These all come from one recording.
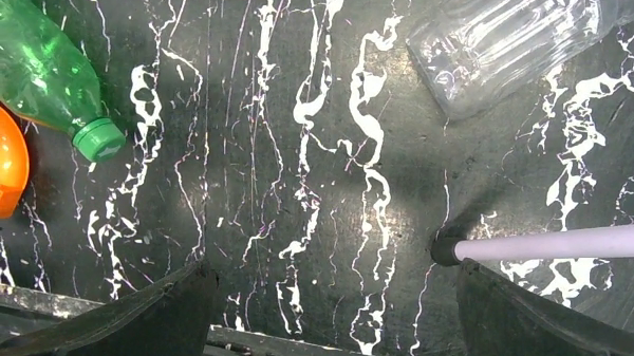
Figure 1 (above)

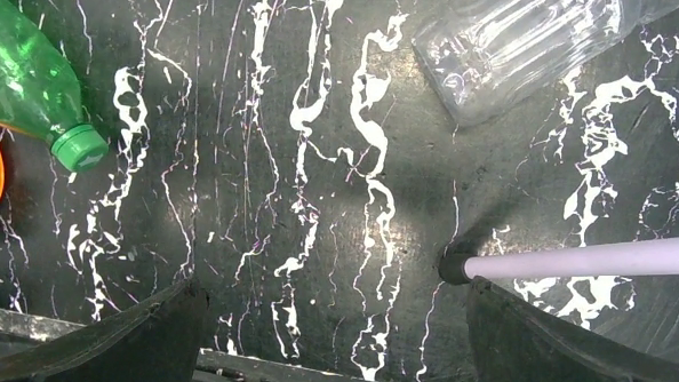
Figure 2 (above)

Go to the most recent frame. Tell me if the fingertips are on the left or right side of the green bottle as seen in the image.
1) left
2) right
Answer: 2) right
